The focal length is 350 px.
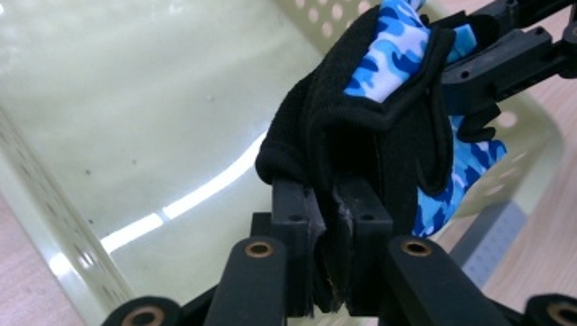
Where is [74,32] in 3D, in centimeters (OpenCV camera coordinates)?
(-12.7, -7.7, 20.7)

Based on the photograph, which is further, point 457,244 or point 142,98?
point 142,98

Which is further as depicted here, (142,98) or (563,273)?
(563,273)

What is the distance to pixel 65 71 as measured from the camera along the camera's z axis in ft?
0.64

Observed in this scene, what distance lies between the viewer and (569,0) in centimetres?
13.6

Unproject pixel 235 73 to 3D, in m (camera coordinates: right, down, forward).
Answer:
(-0.035, -0.060, 0.232)

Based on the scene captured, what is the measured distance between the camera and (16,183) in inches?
3.48

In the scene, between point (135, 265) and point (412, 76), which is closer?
point (412, 76)

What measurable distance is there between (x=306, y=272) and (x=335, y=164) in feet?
0.10

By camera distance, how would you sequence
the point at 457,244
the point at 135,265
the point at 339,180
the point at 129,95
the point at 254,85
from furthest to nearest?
the point at 254,85 → the point at 129,95 → the point at 135,265 → the point at 457,244 → the point at 339,180

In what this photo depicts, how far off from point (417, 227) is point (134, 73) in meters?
0.18

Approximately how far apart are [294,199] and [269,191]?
120 mm

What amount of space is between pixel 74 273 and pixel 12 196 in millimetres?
26

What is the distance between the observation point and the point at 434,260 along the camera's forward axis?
62 millimetres

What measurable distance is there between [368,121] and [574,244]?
0.911ft

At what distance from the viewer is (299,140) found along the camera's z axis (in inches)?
3.82

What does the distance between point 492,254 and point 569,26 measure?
84 millimetres

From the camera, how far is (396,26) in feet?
0.32

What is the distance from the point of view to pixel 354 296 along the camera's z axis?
0.07m

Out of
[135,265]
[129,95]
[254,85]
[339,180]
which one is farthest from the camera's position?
[254,85]

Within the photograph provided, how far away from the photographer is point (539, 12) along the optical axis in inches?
5.43

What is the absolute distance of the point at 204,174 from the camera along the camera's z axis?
0.20m

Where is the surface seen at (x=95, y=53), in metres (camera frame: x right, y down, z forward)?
(-0.114, -0.064, 0.205)
